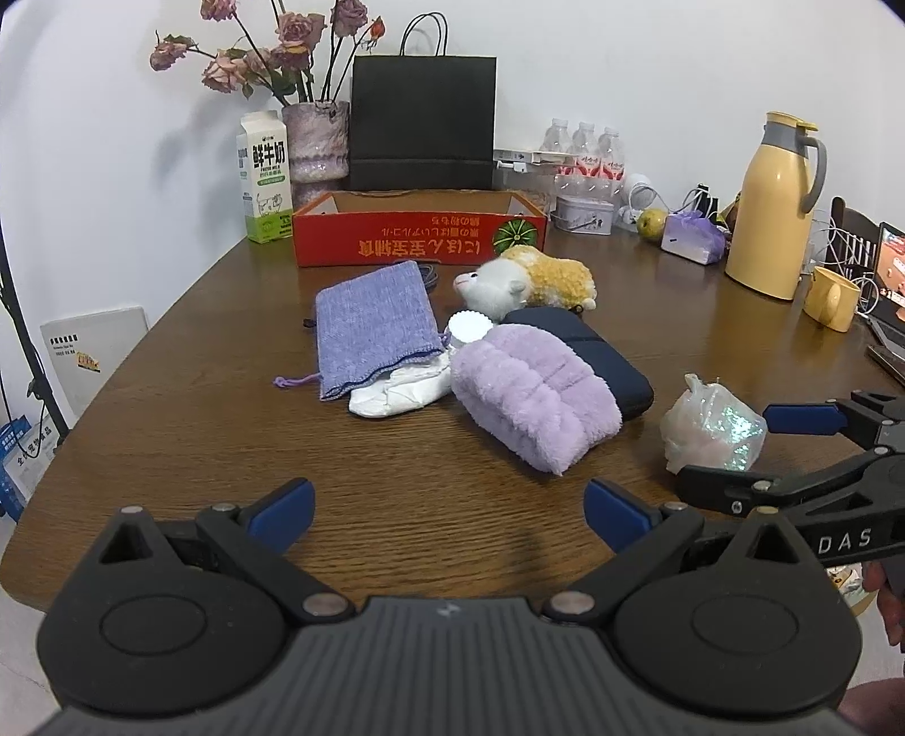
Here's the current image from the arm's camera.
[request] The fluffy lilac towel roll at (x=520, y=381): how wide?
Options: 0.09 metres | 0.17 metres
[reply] 0.09 metres
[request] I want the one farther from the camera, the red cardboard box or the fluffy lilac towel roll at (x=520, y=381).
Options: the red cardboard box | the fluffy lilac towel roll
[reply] the red cardboard box
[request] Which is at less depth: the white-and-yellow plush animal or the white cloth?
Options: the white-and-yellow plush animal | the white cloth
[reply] the white cloth
